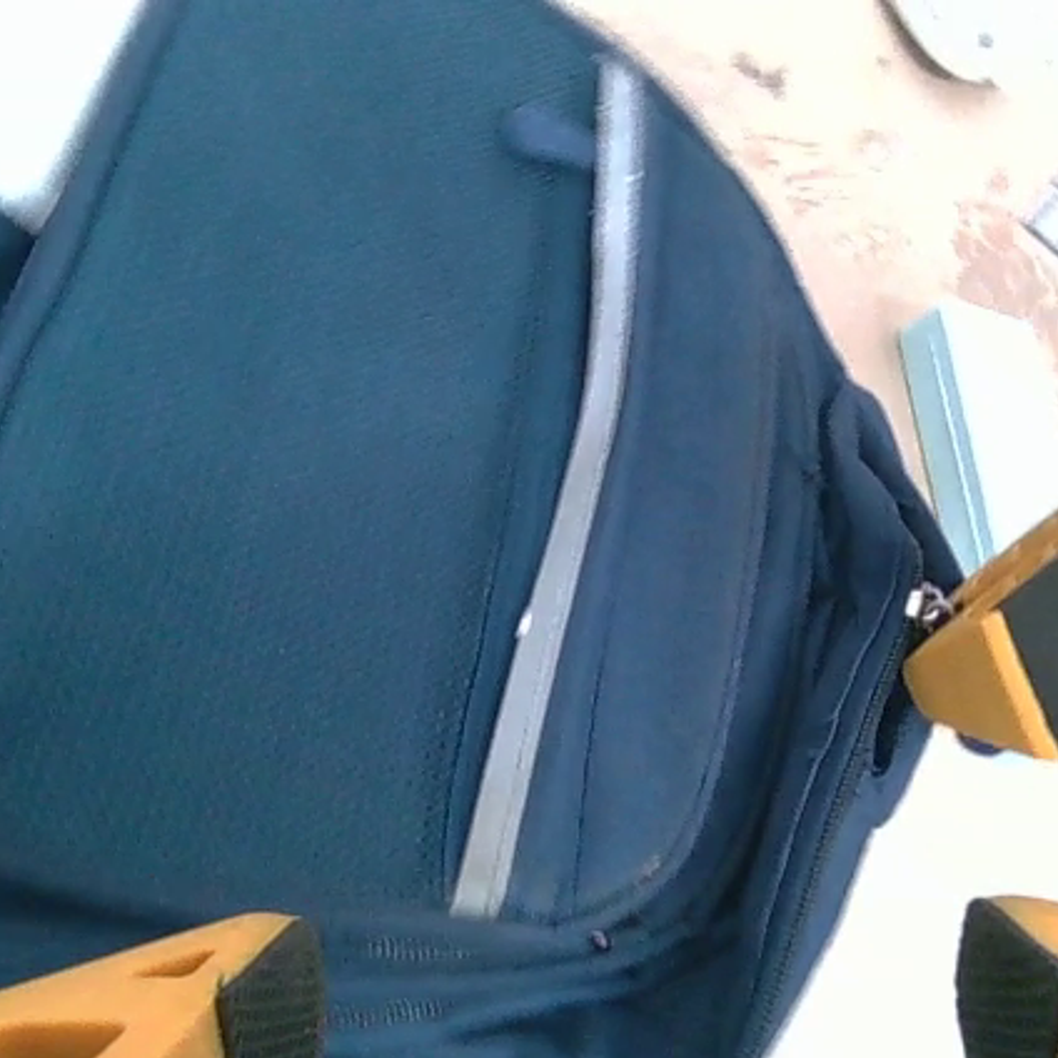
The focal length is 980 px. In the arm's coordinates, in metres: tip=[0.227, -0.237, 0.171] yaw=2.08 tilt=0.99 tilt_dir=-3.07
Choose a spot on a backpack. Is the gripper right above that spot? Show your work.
Backpack: at (388, 530)
Where the gripper would land: (337, 984)
Offset right in the picture ≈ -0.004 m
Offset up in the picture ≈ 0.083 m
Picture right, in the arm's axes = (cos(yaw), sin(yaw)) = (cos(2.08), sin(2.08)) = (-0.487, 0.873)
Picture up, in the arm's axes = (-sin(yaw), cos(yaw)) = (-0.873, -0.487)
Move = offset right × picture right + offset up × picture up = -0.004 × (-0.487, 0.873) + 0.083 × (-0.873, -0.487) = (-0.071, -0.044) m
New position = tip + move = (0.227, -0.237) + (-0.071, -0.044) = (0.156, -0.281) m
Length of the move = √((-0.071)² + (-0.044)²) = 0.084 m
Lined up (within 0.02 m)? 0.084 ≥ 0.02, so no
